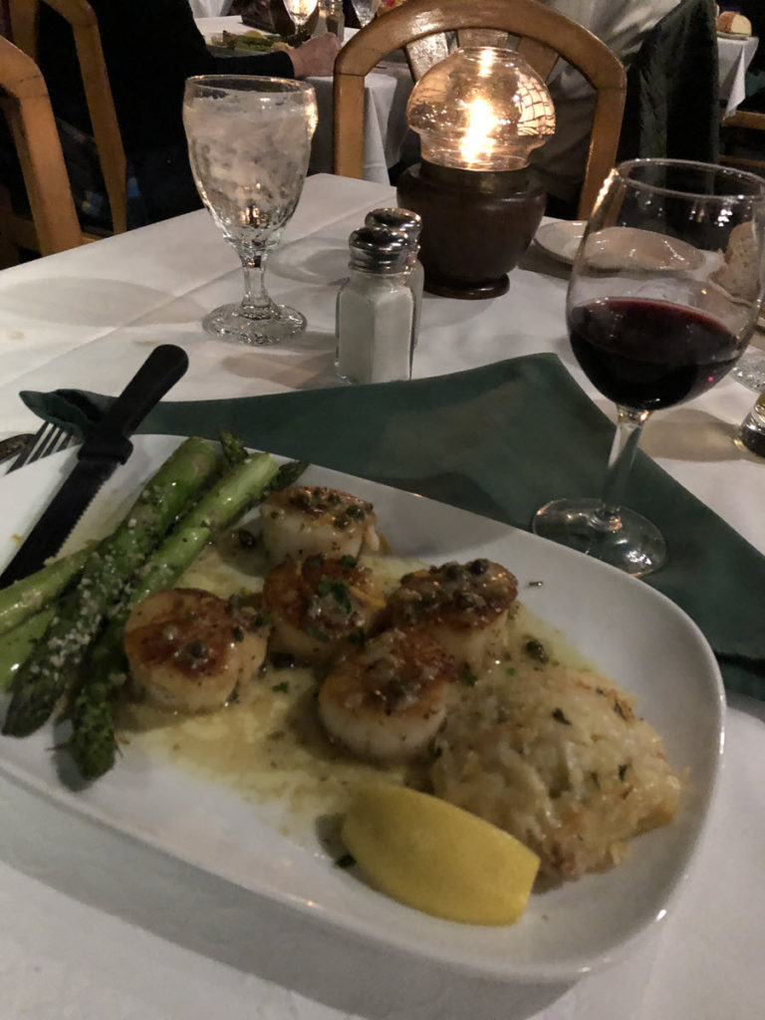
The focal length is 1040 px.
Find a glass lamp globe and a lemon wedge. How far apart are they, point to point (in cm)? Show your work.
Glass lamp globe: at (480, 111), depth ≈ 69.0 cm
Lemon wedge: at (438, 855), depth ≈ 35.2 cm
Difference in the image plane ≈ 38.4 cm
Depth difference = 69.0 - 35.2 = 33.8 cm
Distance = √(difference in the image plane² + depth difference²) = √(38.4² + 33.8²) = 51.2 cm
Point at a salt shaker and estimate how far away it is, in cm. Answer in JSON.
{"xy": [376, 308], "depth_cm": 59.1}
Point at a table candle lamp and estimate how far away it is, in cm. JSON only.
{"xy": [475, 168], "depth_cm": 66.6}
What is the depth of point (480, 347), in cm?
66.5
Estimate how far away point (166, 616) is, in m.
0.428
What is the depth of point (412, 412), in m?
0.570
